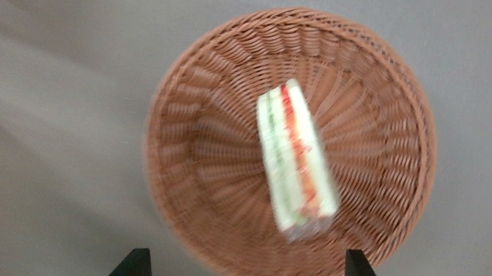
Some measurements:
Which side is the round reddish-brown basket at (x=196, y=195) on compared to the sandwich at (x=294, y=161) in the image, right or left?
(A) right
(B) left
(B)
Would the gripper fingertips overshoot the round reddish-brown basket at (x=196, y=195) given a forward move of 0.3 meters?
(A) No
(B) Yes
(B)
